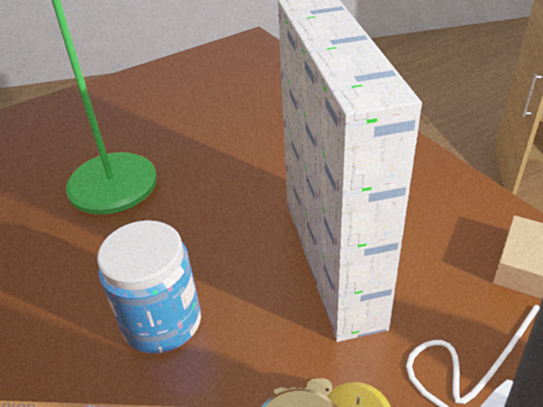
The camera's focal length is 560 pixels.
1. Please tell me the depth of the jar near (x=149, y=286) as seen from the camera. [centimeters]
50.3 cm.
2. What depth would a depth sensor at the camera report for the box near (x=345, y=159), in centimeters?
41.4 cm.
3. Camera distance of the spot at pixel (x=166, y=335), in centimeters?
55.0 cm.
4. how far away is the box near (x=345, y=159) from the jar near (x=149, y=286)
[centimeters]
21.6 cm.
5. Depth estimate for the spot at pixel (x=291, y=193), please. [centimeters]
67.9 cm.
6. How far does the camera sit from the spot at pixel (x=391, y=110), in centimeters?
39.3 cm.
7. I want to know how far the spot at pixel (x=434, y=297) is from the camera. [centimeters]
60.5 cm.
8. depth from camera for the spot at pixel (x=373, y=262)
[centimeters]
49.9 cm.
